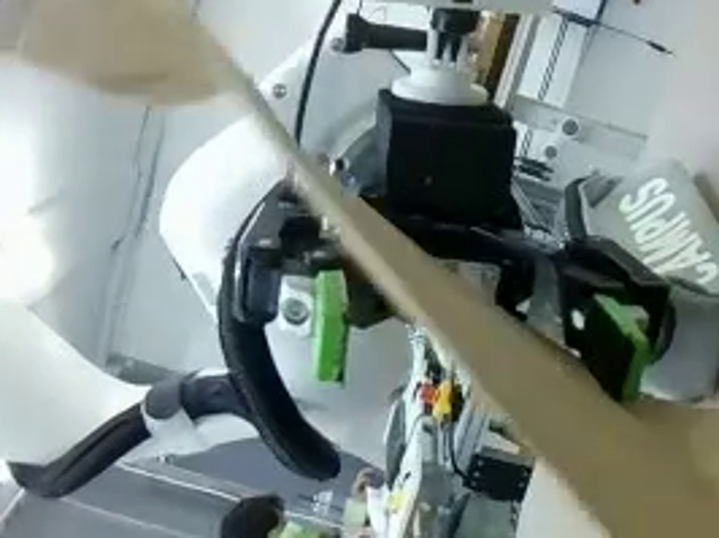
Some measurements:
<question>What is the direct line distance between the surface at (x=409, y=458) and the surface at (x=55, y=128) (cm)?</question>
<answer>Straight line: 269.0 cm.</answer>
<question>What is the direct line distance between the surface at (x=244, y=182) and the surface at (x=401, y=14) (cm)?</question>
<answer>Straight line: 14.2 cm.</answer>
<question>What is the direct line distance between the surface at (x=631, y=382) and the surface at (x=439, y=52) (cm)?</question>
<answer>Straight line: 16.6 cm.</answer>
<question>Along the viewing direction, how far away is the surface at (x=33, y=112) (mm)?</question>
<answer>Its depth is about 3985 mm.</answer>
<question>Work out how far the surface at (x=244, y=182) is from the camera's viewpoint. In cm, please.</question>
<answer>49.2 cm, roughly.</answer>
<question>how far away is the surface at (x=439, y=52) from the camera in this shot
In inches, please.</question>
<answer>About 15.6 in.</answer>
